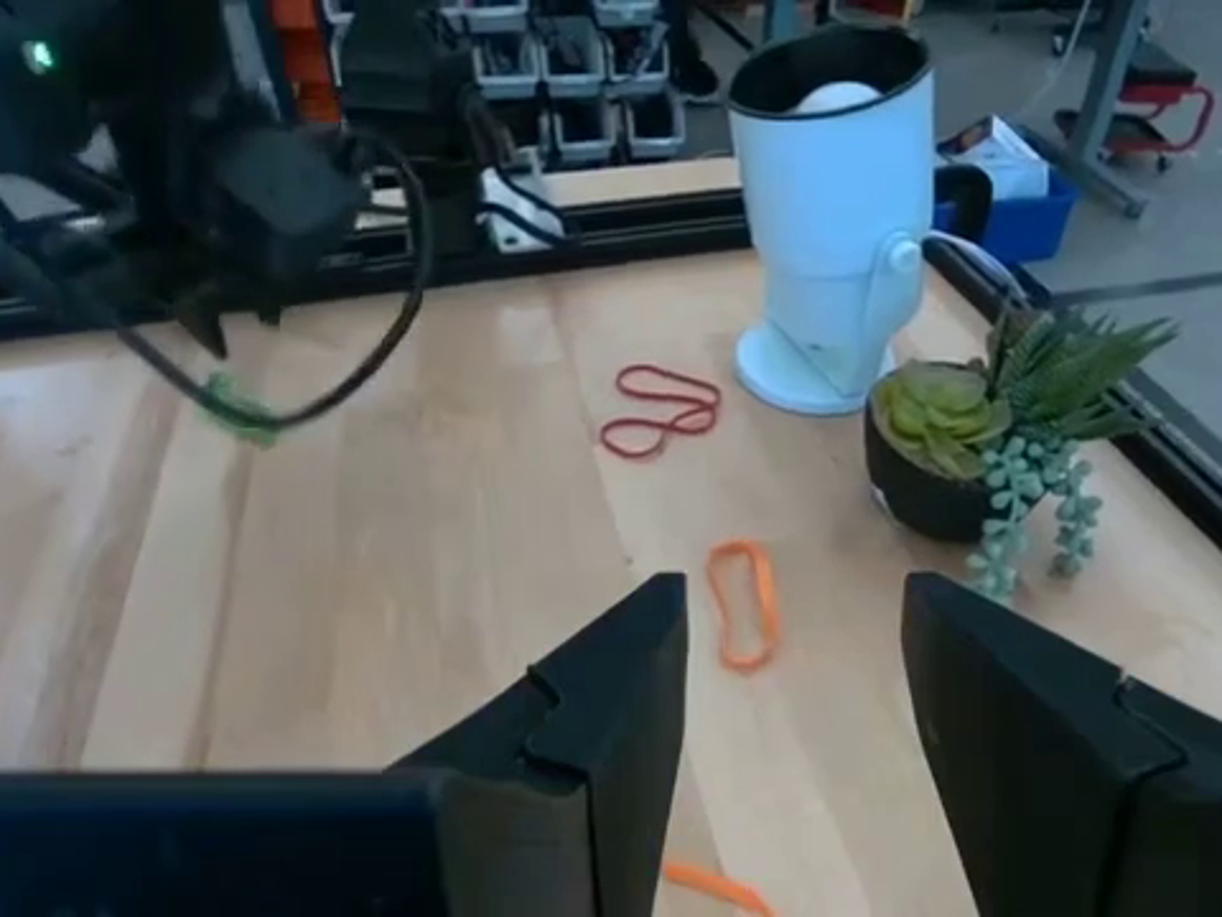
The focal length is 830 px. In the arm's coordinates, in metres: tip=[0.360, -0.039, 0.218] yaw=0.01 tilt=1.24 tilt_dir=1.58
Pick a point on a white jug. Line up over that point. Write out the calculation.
White jug: at (831, 217)
Going straight down, the gripper lands: below the image
Error right in the image ≈ 0.049 m
Error up in the image ≈ 0.331 m
Image right, in the arm's axes = (cos(yaw), sin(yaw)) = (cos(0.01), sin(0.01)) = (1.000, 0.010)
Image up, in the arm's axes = (-sin(yaw), cos(yaw)) = (-0.010, 1.000)
Move = error right * image right + error up * image up = 0.049 * (1.000, 0.010) + 0.331 * (-0.010, 1.000) = (0.046, 0.331) m
Target = tip + move = (0.360, -0.039) + (0.046, 0.331) = (0.406, 0.292) m
Distance to move = sqrt(0.046^2 + 0.331^2) = 0.334 m
Lined up already (within 0.02 m)? 0.334 >= 0.02, so no
